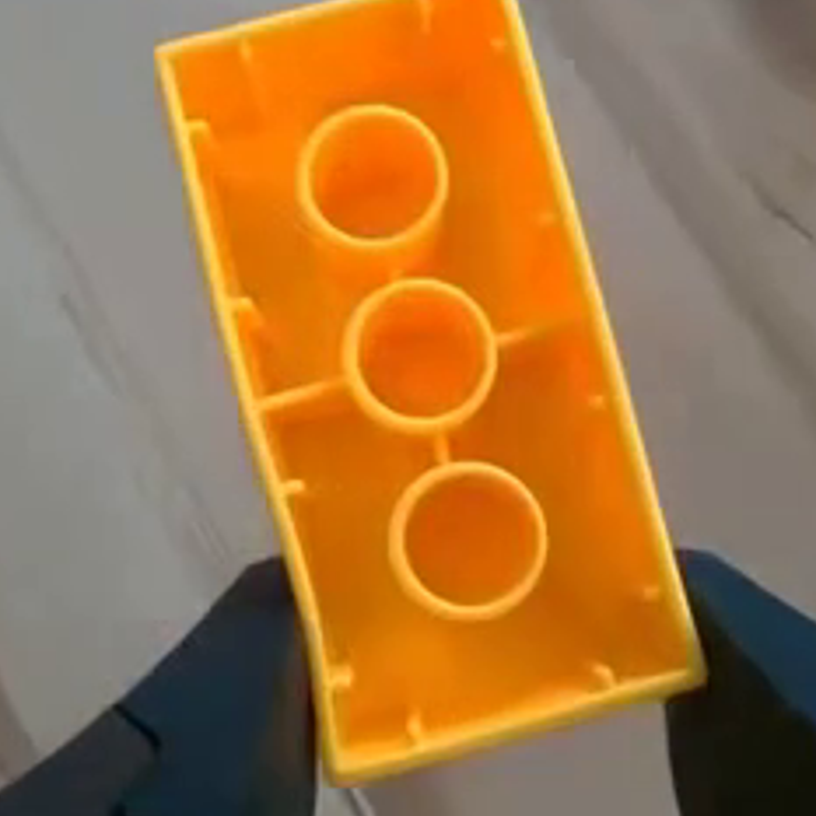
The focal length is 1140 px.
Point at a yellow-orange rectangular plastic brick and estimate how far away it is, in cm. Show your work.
Location: (439, 425)
Endpoints: (324, 5), (520, 732)
Apparent span = √((520 − 324)² + (732 − 5)²) = 753 px
Actual span ≈ 6.0 cm
Depth = focal length × actual span ÷ apparent span = 1140 × 6.0 ÷ 753 = 9.1 cm
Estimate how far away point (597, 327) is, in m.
0.090
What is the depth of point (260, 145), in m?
0.098
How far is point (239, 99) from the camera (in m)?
0.097
